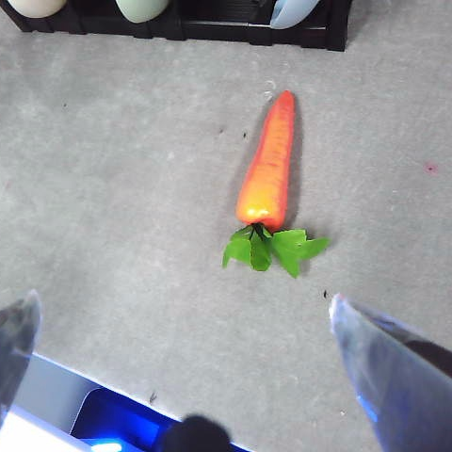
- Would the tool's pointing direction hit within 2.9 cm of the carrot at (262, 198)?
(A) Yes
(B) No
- (B)
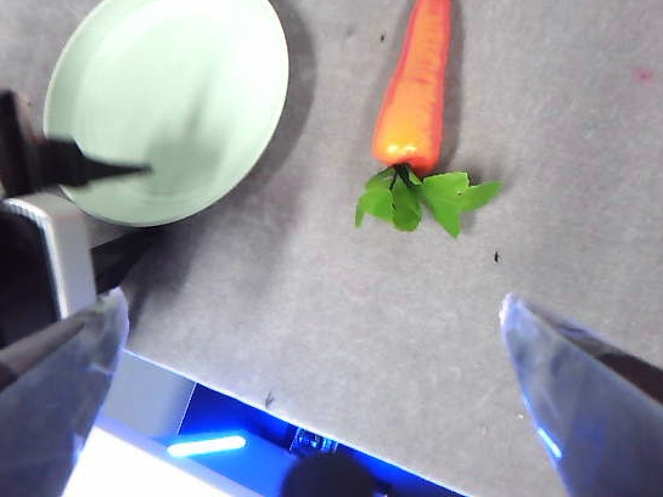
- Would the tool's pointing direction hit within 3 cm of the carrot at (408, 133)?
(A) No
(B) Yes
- (A)
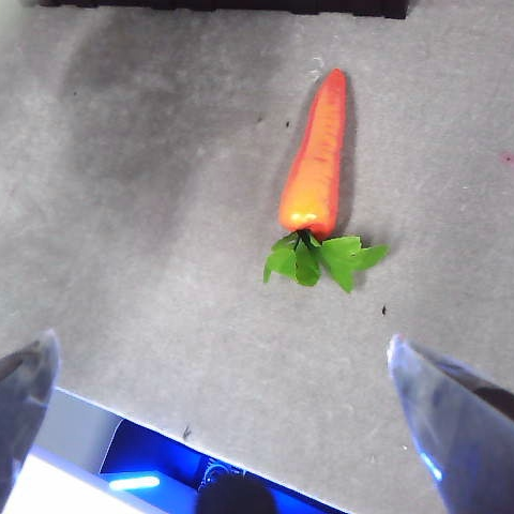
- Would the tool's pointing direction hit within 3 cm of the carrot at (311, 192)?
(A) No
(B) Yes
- (A)
